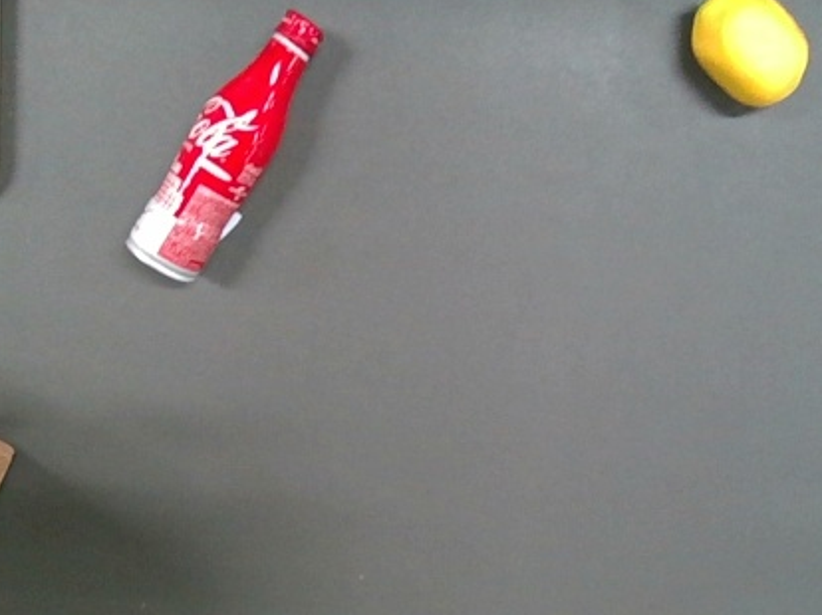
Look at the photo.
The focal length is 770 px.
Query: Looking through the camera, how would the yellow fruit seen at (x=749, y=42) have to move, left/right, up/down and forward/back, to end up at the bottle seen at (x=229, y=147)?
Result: Left 32.5 centimetres, down 6.5 centimetres and forward 0.5 centimetres
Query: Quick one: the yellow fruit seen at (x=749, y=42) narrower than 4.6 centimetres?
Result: No
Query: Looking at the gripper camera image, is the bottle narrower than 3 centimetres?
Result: No
